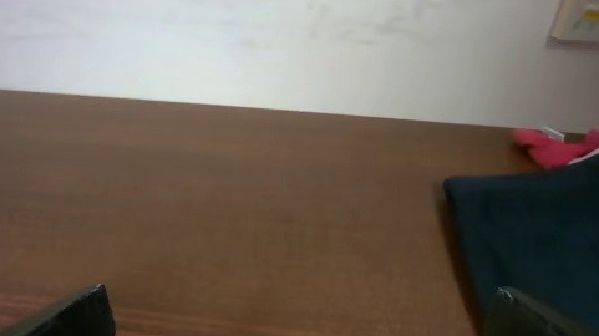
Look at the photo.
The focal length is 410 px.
How far forward of the tool tip is the navy cloth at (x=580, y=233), along the tool axis (inches)?
9.0 inches.

What direction, left or right, puts the gripper in line with the navy cloth?
Right.

